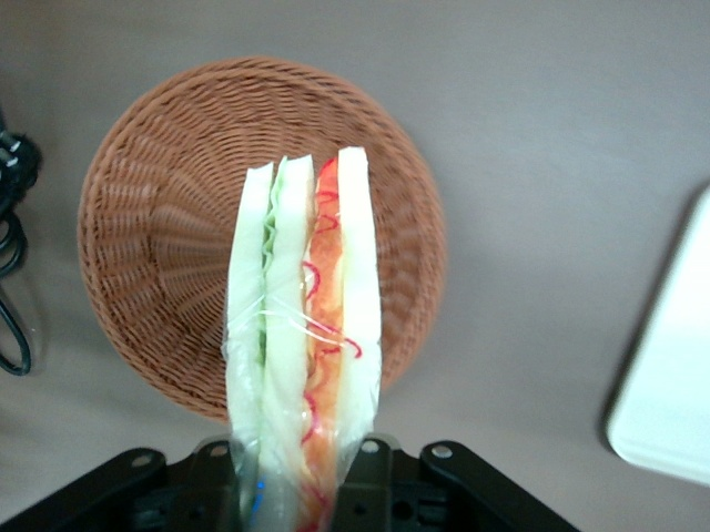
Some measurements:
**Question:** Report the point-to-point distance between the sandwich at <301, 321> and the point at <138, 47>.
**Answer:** Close to 36.1 centimetres.

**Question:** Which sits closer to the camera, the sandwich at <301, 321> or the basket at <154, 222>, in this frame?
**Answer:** Pretty sure it's the sandwich.

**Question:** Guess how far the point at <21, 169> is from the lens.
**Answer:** Somewhere near 37.2 centimetres.

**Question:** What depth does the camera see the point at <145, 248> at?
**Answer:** Roughly 38.2 centimetres.

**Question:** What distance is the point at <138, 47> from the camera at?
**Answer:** It's roughly 36.6 centimetres from the lens.

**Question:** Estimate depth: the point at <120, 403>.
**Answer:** It's roughly 43.4 centimetres from the lens.

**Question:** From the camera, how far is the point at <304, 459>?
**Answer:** Looks like 10.8 centimetres.

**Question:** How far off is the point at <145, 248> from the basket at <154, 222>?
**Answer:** ~2.6 centimetres

